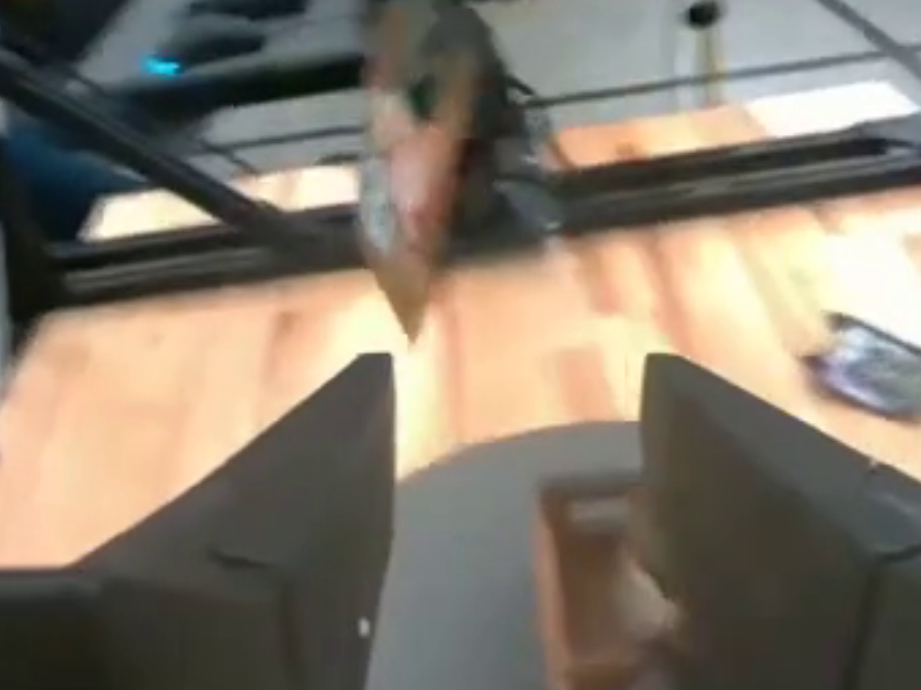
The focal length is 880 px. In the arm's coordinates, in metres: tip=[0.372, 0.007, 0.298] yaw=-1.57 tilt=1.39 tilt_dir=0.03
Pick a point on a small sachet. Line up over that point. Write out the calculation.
Small sachet: at (395, 215)
Where the gripper would land: below the image
Offset right in the image ≈ -0.022 m
Offset up in the image ≈ 0.064 m
Image right, in the arm's axes = (cos(yaw), sin(yaw)) = (cos(-1.57), sin(-1.57)) = (0.001, -1.000)
Image up, in the arm's axes = (-sin(yaw), cos(yaw)) = (1.000, 0.001)
Move = offset right × image right + offset up × image up = -0.022 × (0.001, -1.000) + 0.064 × (1.000, 0.001) = (0.064, 0.022) m
New position = tip + move = (0.372, 0.007) + (0.064, 0.022) = (0.436, 0.029) m
Length of the move = √(0.064² + 0.022²) = 0.068 m
Lined up before moving (within 0.02 m)? 0.068 ≥ 0.02, so no
